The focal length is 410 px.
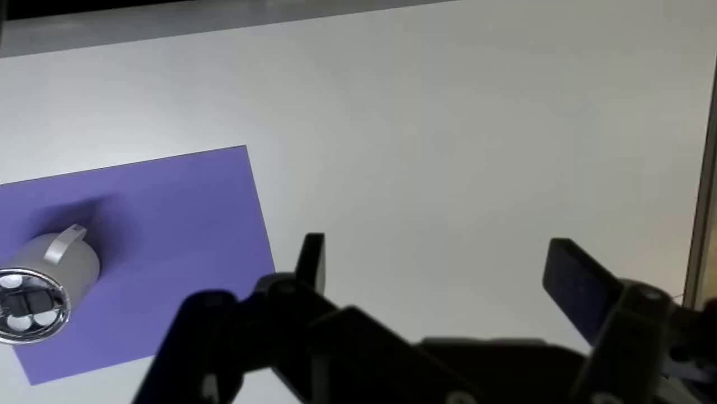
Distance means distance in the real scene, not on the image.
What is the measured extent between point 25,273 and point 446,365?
470 millimetres

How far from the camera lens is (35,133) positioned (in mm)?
450

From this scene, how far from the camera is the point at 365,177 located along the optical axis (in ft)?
1.866

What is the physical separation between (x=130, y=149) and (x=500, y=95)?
490 millimetres

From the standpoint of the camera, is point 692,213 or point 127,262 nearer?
point 127,262

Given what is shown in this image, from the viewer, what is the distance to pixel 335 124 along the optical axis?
0.537m

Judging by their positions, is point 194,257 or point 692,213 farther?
point 692,213

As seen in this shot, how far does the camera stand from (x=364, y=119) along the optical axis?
54.5 cm

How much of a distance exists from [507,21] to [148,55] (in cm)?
45.6

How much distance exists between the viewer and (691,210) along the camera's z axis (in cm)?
76.3

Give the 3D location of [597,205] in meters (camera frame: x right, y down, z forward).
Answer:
(0.401, 0.002, 0.697)

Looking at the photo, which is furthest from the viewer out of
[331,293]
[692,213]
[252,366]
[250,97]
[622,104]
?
[692,213]

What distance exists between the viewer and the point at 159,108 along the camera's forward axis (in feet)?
1.561

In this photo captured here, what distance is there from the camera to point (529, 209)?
660 millimetres

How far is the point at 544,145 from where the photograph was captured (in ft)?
2.078

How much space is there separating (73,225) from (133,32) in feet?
0.739

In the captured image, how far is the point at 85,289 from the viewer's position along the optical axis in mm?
464

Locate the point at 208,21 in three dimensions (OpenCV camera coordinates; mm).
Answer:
(-173, -207, 466)

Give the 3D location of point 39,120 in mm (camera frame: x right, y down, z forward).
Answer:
(-349, -90, 448)

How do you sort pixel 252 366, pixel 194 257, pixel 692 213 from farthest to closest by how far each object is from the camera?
pixel 692 213 → pixel 194 257 → pixel 252 366

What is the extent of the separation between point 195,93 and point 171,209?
0.144m

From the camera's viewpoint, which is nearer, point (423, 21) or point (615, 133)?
point (423, 21)

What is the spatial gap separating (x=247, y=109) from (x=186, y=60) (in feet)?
0.278
